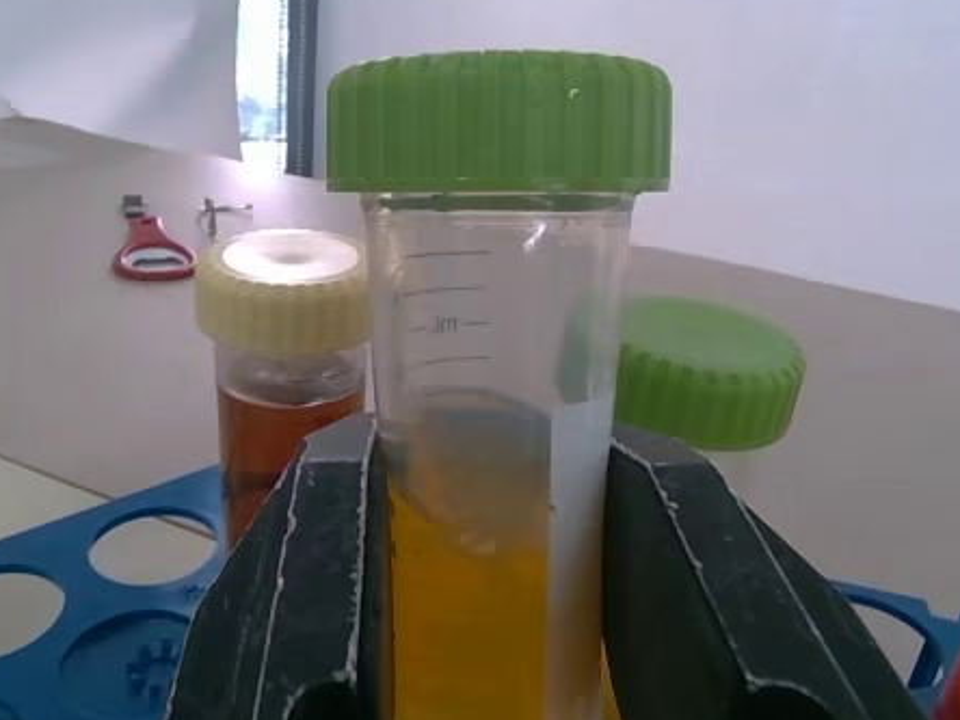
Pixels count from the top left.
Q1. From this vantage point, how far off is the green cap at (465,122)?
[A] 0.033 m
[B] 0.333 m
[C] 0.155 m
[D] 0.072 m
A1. D

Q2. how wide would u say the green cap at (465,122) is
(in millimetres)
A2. 12 mm

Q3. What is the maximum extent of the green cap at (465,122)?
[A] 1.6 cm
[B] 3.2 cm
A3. B

